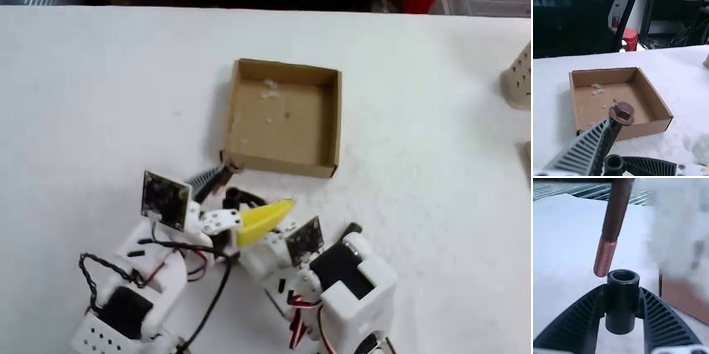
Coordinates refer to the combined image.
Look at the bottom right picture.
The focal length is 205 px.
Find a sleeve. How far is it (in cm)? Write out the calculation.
Pixel: (621, 307)
Edge pixels: (622, 269), (622, 334)
Apparent span = 334 − 269 = 65 px
True span ≈ 4.1 cm
Depth = focal length × true span / apparent span = 205 × 4.1 / 65 = 12.9 cm
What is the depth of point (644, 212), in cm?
49.3
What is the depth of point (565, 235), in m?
0.406
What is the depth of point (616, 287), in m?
0.118
